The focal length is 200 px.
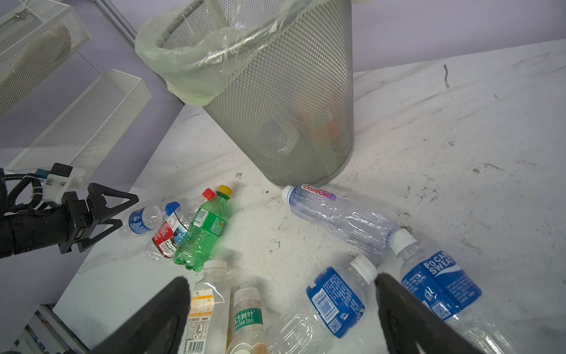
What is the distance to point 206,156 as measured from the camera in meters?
0.575

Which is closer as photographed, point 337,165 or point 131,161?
point 337,165

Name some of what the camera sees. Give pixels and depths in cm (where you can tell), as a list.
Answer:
- Ganten bottle (340, 214): 29.5 cm
- blue-labelled water bottle (337, 300)

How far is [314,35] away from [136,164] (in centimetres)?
73.1

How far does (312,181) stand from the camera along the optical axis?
14.48 inches

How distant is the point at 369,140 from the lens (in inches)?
15.81

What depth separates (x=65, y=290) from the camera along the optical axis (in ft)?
1.699

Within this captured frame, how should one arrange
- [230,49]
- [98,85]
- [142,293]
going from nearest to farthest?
[230,49], [142,293], [98,85]

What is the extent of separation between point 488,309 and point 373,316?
12.4cm

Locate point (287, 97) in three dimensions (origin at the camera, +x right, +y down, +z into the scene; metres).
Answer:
(0.009, -0.076, 0.219)

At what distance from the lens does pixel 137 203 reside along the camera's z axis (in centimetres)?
58.6

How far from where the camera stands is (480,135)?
32.7 cm

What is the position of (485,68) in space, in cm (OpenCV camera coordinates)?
(39.9, -18.7, 38.5)

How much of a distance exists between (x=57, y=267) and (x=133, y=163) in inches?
12.60

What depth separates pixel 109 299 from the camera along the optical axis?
17.56 inches

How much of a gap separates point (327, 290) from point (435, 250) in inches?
6.44

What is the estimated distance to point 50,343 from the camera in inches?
17.48

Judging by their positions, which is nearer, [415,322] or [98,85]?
[415,322]
